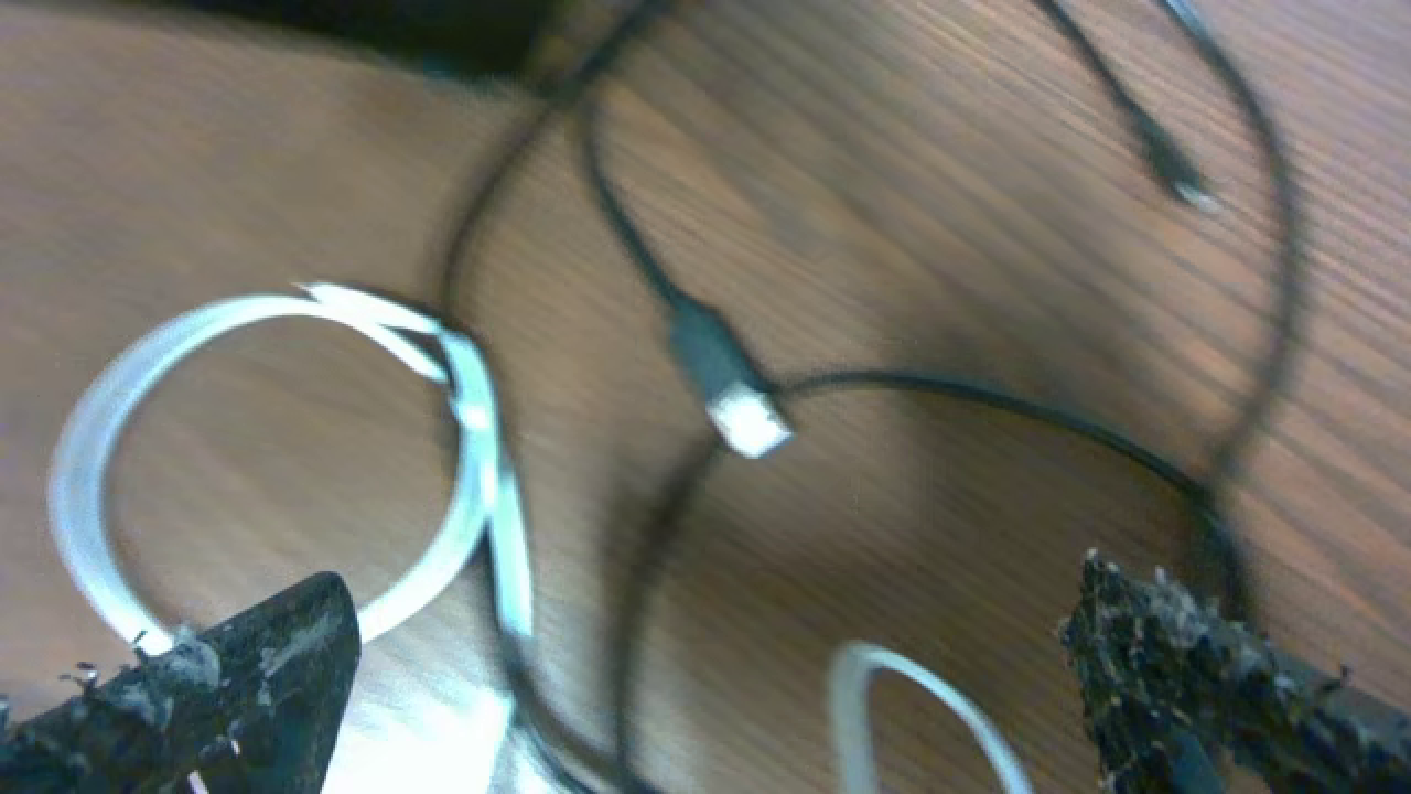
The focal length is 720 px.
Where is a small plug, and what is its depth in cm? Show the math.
Pixel: (717, 365)
Opposite edges: (697, 392), (753, 360)
Apparent size = √((753 - 697)² + (392 - 360)²) = 64 px
Physical size ≈ 1.7 cm
Depth = focal length · physical size / apparent size = 720 · 1.7 / 64 = 19.1 cm
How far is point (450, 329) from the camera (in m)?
0.187
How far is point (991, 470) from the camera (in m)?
0.182
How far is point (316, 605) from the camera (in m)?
0.082
